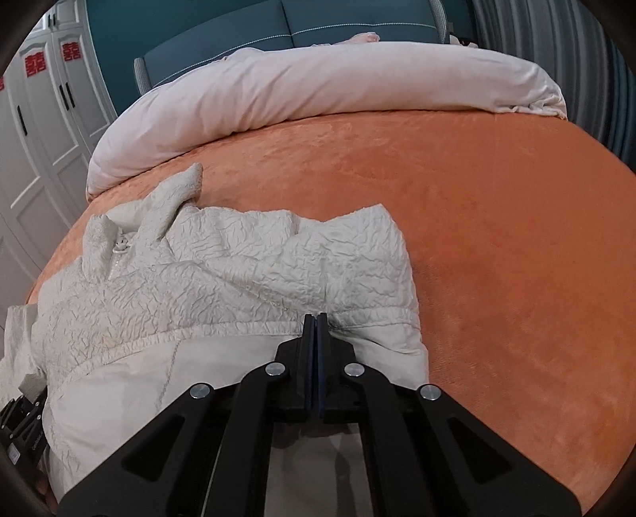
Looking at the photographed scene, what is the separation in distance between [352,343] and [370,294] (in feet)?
0.08

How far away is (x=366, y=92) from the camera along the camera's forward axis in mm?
406

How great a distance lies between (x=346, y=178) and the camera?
250 millimetres

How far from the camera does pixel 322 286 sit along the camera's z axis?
123 millimetres

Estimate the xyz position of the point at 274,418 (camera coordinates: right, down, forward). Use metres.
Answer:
(-0.014, 0.050, 0.065)

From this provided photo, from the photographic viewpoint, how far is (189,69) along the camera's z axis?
920 millimetres

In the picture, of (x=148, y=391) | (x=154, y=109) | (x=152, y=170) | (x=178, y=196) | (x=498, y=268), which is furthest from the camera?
(x=152, y=170)

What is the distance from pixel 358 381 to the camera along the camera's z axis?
7.1 cm

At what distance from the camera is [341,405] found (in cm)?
6.5

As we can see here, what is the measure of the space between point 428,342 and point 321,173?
21.4cm

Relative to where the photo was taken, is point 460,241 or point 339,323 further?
point 460,241

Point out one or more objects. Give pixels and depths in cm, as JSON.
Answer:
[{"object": "jacket", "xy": [223, 271], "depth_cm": 13.7}]

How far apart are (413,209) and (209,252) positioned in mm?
167

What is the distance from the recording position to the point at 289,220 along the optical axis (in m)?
0.18

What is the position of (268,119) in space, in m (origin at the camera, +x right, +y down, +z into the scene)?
(-0.109, -0.309, 0.478)

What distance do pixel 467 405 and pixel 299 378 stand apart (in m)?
0.09

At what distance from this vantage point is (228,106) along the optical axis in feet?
1.47

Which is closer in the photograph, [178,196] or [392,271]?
[392,271]
